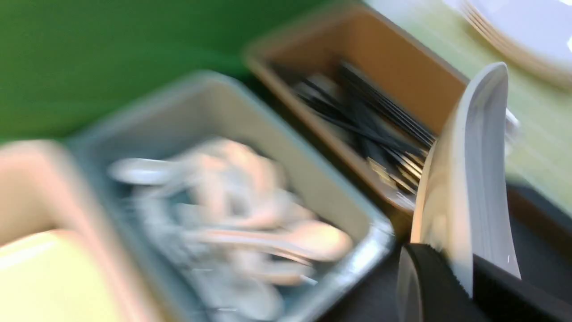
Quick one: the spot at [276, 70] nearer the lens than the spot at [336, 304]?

no

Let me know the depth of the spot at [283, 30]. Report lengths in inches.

about 23.0in

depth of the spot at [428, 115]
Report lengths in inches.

about 25.0in

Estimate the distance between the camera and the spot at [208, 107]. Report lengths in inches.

about 21.0in

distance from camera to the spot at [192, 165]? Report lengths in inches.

about 20.9in

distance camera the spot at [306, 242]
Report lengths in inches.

about 18.6in

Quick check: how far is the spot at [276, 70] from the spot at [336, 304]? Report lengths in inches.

about 13.0in

